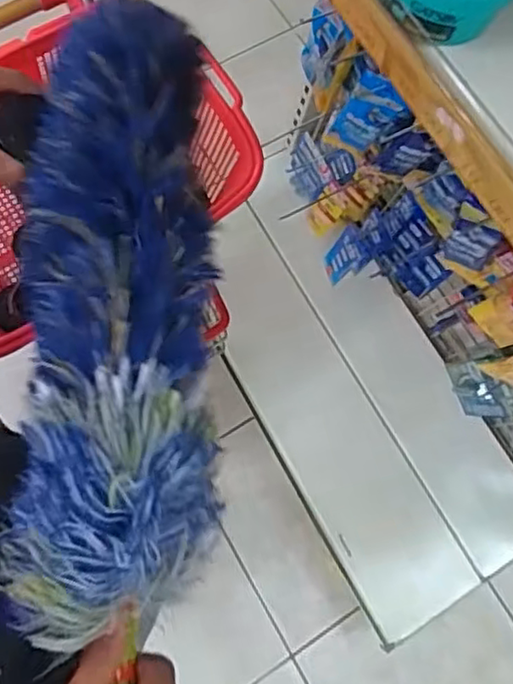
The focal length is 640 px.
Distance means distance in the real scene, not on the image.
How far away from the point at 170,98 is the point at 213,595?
1.048 metres

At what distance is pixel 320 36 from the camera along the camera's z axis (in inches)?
35.65

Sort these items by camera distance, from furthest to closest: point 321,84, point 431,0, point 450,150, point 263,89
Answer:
1. point 263,89
2. point 321,84
3. point 450,150
4. point 431,0

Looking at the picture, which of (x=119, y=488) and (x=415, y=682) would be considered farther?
(x=415, y=682)

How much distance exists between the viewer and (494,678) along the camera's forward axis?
54.64 inches

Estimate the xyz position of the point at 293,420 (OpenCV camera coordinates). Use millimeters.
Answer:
(71, 146, 1341)

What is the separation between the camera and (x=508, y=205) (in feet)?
1.052

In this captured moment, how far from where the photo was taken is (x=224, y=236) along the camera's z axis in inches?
50.66

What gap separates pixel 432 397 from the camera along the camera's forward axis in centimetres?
142.3

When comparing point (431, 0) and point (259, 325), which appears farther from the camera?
point (259, 325)

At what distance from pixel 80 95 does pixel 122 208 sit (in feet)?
0.294

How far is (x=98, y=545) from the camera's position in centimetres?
37.9

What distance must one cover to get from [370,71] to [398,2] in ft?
1.821

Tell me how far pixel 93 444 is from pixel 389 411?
111.9 centimetres

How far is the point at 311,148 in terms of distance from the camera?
123.4 cm

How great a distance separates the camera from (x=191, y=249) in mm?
425

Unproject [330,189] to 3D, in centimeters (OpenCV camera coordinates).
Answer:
(13.7, -28.6, 117.0)

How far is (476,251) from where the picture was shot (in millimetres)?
888

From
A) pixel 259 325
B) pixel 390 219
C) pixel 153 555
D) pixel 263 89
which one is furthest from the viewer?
pixel 263 89

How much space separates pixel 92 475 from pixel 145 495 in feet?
0.108

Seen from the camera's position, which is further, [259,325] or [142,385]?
[259,325]

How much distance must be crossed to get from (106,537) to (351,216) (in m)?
0.984

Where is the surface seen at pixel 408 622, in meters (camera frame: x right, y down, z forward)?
(0.267, 0.488, 1.303)
